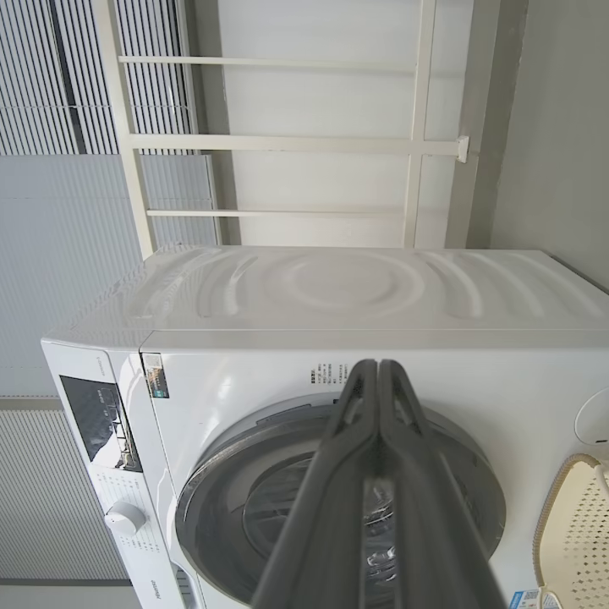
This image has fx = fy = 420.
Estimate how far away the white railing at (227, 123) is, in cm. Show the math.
True span: about 77.2 cm
Endpoints: (115, 128), (424, 116)
Span in pixels = sqrt((424 - 115)^2 + (128 - 116)^2) = 309 px
Distance from the camera = focal length * true span / span in pixels = 420 * 77.2 / 309 = 104.9 cm
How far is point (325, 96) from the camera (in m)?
1.109
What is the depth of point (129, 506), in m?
0.588
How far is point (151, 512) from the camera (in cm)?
58.8
